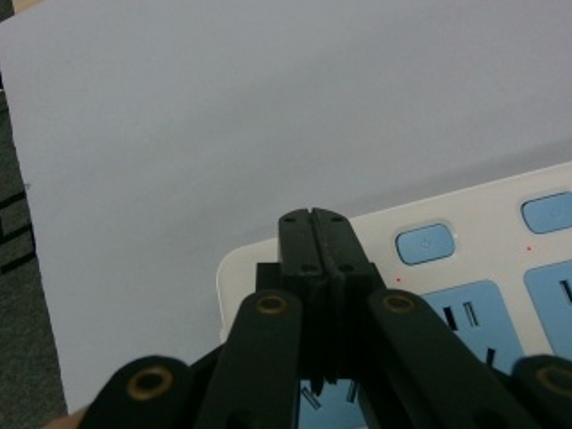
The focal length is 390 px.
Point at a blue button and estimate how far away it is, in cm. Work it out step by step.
Position in the image: (553, 213)
Opposite edges: (550, 197), (558, 229)
Span in the image = √((558 - 550)² + (229 - 197)²) = 33 px
True span ≈ 1.0 cm
Depth = focal length × true span / span in the image = 390 × 1.0 / 33 = 11.8 cm
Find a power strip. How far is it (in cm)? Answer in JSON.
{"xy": [524, 251], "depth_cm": 12.4}
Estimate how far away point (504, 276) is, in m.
0.123
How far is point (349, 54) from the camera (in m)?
0.193
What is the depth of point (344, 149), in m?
0.179
